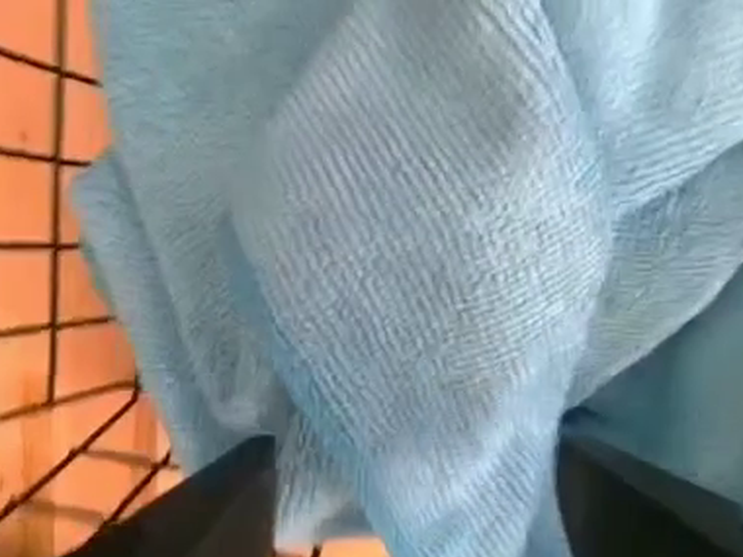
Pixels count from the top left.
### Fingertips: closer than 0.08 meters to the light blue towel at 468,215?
Yes.

